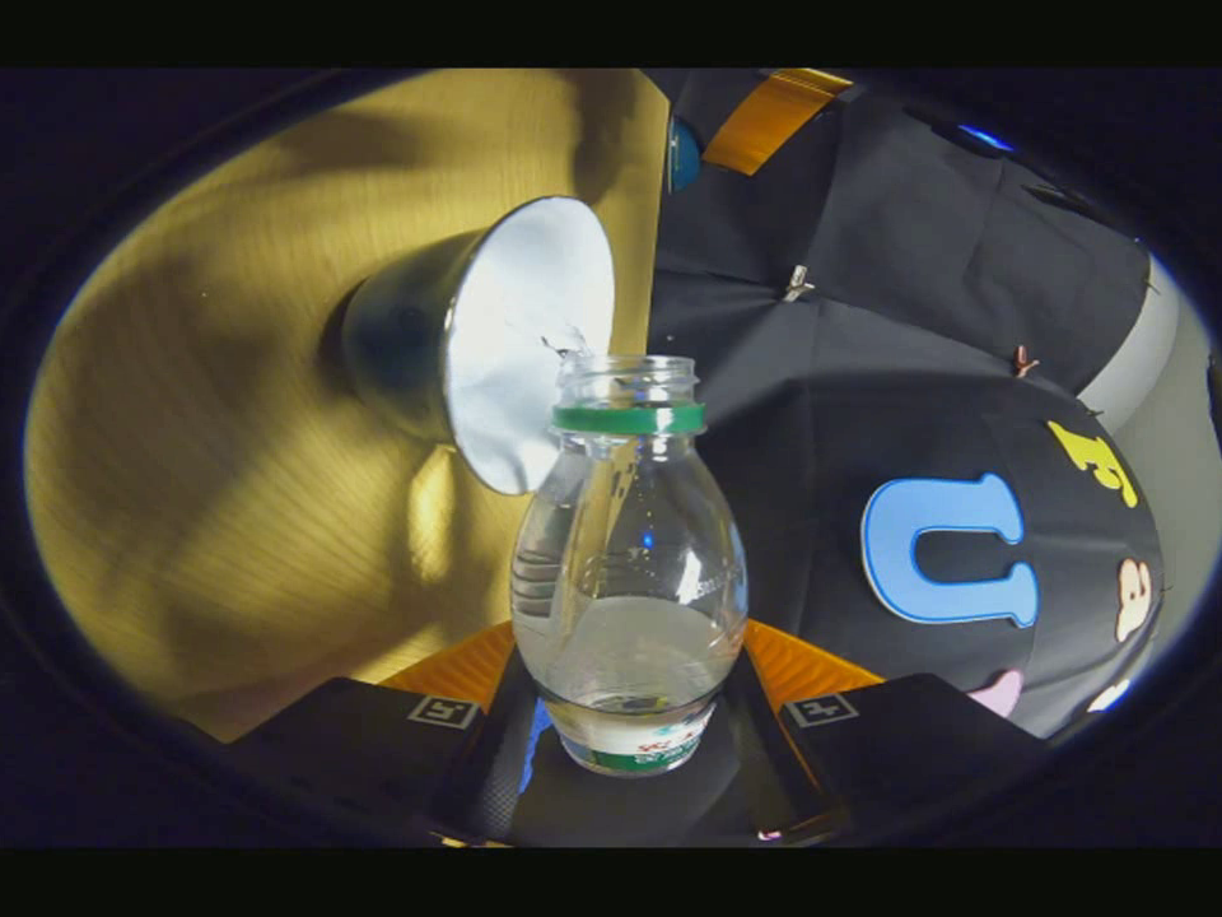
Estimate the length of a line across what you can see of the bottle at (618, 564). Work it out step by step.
Actual span ≈ 5.8 cm
Opposite edges: (513, 564), (744, 564)
Span in pixels = 744 − 513 = 231 px
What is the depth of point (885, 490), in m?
0.46
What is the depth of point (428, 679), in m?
0.09
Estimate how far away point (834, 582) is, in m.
0.45
